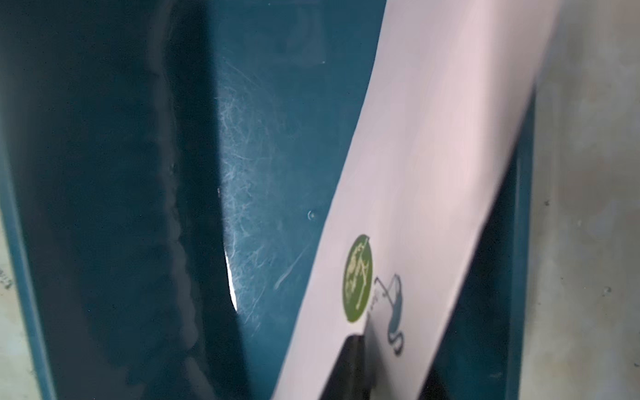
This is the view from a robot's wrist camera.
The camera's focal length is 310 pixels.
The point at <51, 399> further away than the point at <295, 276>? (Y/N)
N
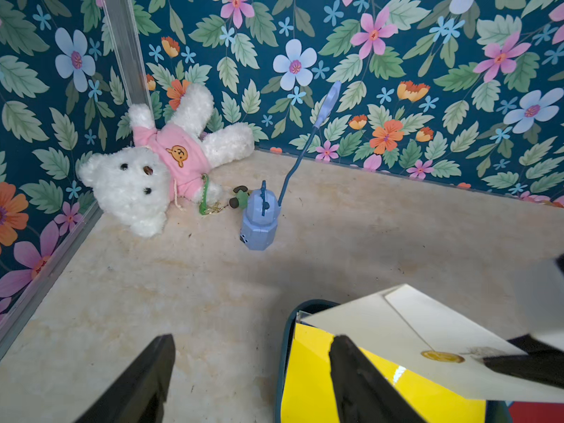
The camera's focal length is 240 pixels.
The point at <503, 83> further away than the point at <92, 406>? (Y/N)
Y
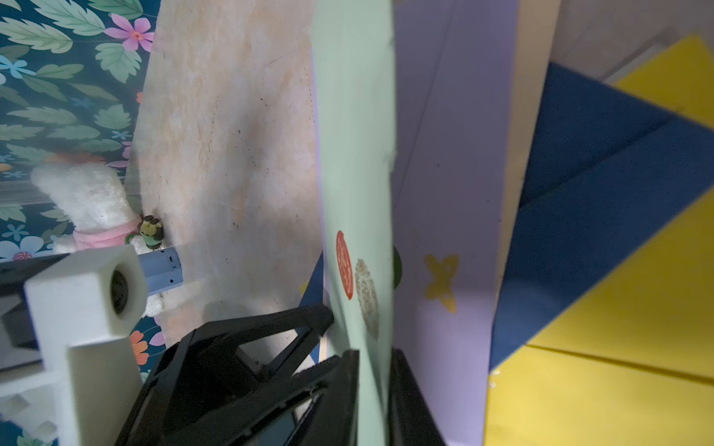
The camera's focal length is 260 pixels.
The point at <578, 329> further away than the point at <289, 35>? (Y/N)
N
